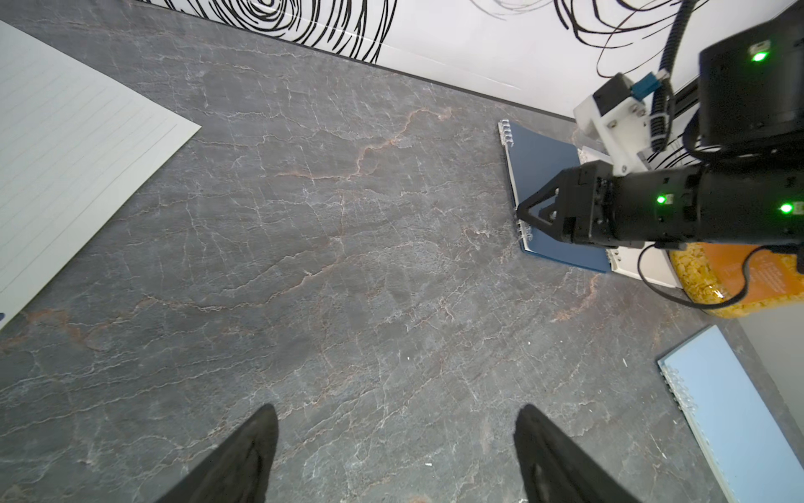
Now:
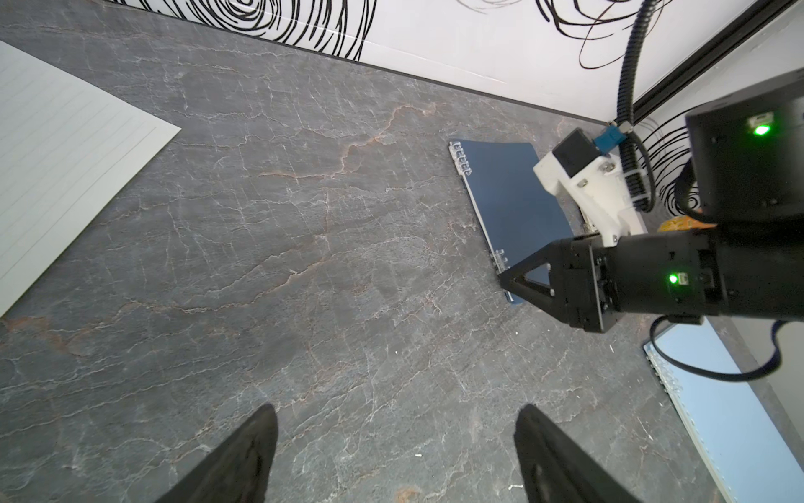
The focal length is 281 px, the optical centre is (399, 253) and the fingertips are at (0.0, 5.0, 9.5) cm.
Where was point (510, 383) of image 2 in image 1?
[522, 394]
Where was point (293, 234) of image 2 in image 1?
[308, 235]
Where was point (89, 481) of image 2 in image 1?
[103, 477]
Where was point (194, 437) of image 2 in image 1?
[206, 437]
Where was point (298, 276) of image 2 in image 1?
[312, 278]
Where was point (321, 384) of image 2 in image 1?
[333, 387]
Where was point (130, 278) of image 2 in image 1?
[148, 274]
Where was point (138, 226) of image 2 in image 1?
[157, 222]
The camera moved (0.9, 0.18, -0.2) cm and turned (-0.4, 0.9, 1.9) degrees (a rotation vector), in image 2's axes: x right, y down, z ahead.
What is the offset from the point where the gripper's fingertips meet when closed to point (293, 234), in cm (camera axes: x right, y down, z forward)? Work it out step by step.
In image 1: (308, 235)
Lens distortion: small
Corrected for the turn = (308, 235) rotated by (0.4, -0.9, -1.9) degrees = (302, 236)
Disparity in x = 302 - 293 = 9 px, too small to triangulate
Depth by eye ≈ 24.4 cm
Right of the camera = (x - centre x) * depth / focal length = (293 - 399) * 24.4 / 281 = -9.2 cm
Down from the camera = (y - centre y) * depth / focal length = (234 - 253) * 24.4 / 281 = -1.6 cm
Offset = (right, down, depth) - fingertips = (-9.2, -1.6, 24.4) - (0.0, 5.0, 9.5) = (-9.2, -6.6, 14.9) cm
Would closing now pinch that exact spot? no
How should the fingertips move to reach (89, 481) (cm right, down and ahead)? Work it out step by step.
In image 1: (103, 477)
Lens distortion: small
Corrected for the turn = (103, 477) rotated by (0.4, -0.9, -1.9) degrees = (103, 487)
Disparity in x = 103 - 89 = 14 px
Pixels from centre = 103 - 399 = -296 px
Depth = (focal length * move right - pixels from centre * move ahead) / disparity = (281 * 0.9 - (-296) * (-0.2)) / 14 = (252.9 - 59.2) / 14 = 193.7 / 14 = 13.8 cm
Right of the camera ≈ -15.3 cm
Down from the camera ≈ 10.5 cm
Offset = (right, down, depth) - fingertips = (-15.3, 10.5, 13.8) - (0.0, 5.0, 9.5) = (-15.3, 5.5, 4.3) cm
Would closing now pinch that exact spot? no
